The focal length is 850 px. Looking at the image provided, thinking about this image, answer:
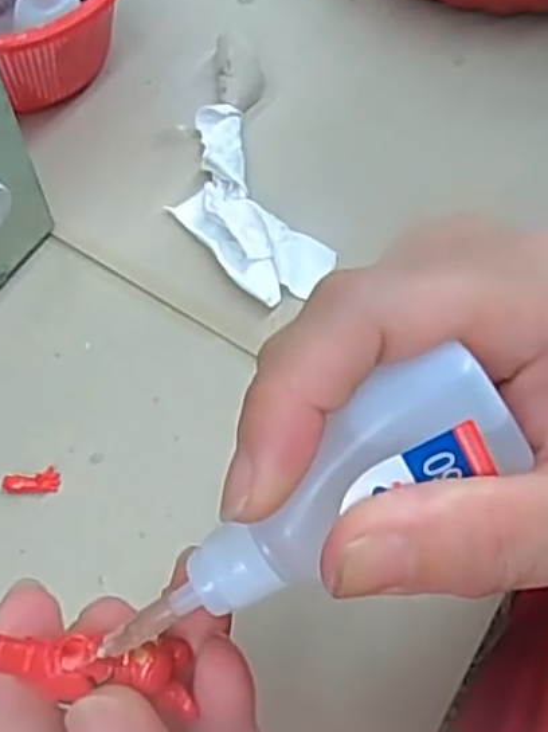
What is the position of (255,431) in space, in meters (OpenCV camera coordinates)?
(-0.003, 0.011, 0.148)

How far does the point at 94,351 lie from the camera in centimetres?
40.2

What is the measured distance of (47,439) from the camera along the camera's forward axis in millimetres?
382

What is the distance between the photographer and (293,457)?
0.147 metres

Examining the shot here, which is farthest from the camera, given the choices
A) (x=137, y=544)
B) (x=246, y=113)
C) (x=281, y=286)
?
(x=246, y=113)

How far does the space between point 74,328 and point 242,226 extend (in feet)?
0.313

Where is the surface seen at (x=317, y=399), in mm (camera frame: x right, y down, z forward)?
(7, 5, 147)

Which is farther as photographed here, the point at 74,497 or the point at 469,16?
the point at 469,16

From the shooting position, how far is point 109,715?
0.552 feet

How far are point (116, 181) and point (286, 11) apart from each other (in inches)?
6.65

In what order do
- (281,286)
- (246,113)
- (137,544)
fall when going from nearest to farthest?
(137,544)
(281,286)
(246,113)

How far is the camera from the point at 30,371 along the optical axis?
39.5cm

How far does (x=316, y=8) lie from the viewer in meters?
0.511

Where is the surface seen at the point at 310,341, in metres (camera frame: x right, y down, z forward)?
(0.006, -0.005, 0.148)

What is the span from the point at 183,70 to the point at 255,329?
7.04 inches

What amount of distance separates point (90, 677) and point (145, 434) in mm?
216

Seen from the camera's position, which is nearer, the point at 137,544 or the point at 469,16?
the point at 137,544

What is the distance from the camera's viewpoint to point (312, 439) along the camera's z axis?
14.7cm

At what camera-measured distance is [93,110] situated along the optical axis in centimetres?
46.8

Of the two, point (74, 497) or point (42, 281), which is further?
point (42, 281)

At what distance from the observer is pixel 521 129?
468mm

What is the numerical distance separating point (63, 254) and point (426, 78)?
0.752ft

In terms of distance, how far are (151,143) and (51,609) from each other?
329 millimetres
